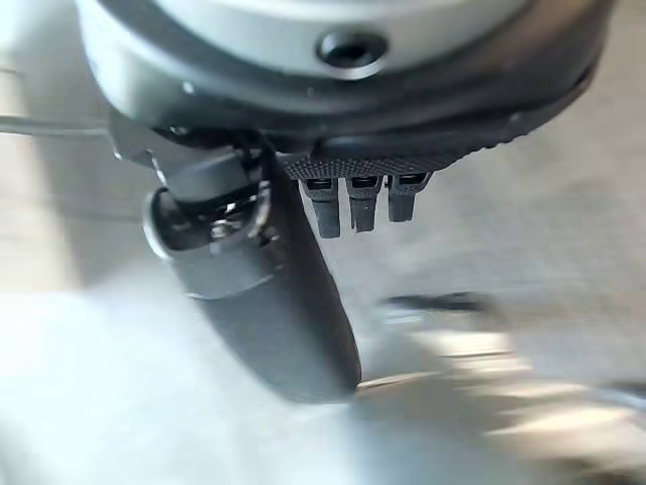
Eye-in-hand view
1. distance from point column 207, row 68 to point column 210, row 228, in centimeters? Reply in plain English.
The straight-line distance between point column 207, row 68 and point column 210, row 228 is 3.3 centimetres.
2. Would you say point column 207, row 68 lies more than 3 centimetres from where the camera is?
Yep.
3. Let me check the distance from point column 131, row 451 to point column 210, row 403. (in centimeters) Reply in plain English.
As the crow flies, point column 131, row 451 to point column 210, row 403 is 36.5 centimetres.
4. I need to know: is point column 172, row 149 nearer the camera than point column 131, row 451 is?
Yep.
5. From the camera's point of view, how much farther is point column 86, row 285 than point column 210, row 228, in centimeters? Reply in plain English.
Seen from the camera, point column 86, row 285 lies further off than point column 210, row 228 by about 86.6 centimetres.
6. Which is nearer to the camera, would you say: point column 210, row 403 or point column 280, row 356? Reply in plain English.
Between point column 210, row 403 and point column 280, row 356, the lens is nearest to point column 280, row 356.
